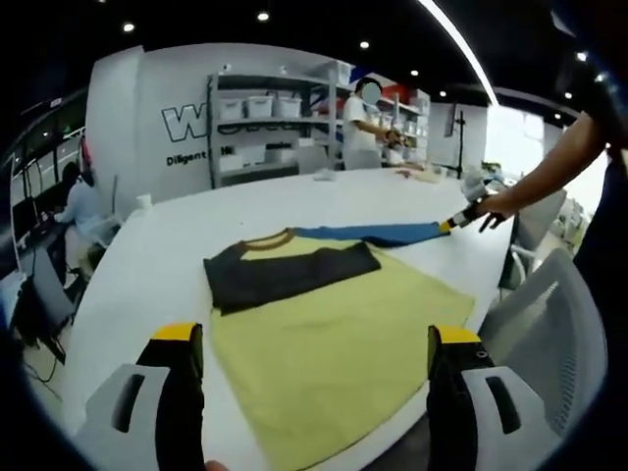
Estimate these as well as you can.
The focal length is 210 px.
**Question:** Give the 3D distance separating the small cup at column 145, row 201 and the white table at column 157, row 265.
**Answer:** Just about 54.6 centimeters.

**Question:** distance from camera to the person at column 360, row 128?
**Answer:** Roughly 153.5 centimeters.

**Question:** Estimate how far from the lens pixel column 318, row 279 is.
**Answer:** 34.6 centimeters.

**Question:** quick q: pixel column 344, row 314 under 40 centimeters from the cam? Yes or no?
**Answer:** Yes

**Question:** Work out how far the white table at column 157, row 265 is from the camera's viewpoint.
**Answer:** It's about 36.2 centimeters away.

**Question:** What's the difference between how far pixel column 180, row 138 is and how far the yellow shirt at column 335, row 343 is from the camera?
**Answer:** That's about 171.0 centimeters.

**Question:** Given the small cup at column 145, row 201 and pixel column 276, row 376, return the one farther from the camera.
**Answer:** My answer is the small cup at column 145, row 201.

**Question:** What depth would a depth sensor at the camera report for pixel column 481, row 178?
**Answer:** About 39.3 centimeters from the camera.

